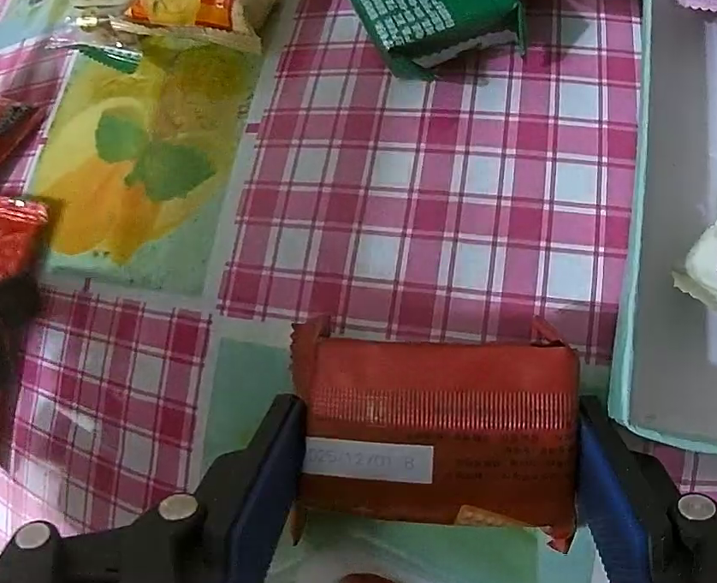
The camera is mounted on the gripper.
Query: Tell which is farther away: the spot at pixel (628, 51) or the dark red packet at pixel (439, 433).
Result: the spot at pixel (628, 51)
Query: How far away does the spot at pixel (155, 148) sit from the point where this was shot in metres?
Result: around 0.176m
Query: Tell me how far into the scene the shallow box at pixel (714, 147) sits, measured from the camera. I need it in metres.
Result: around 0.117m
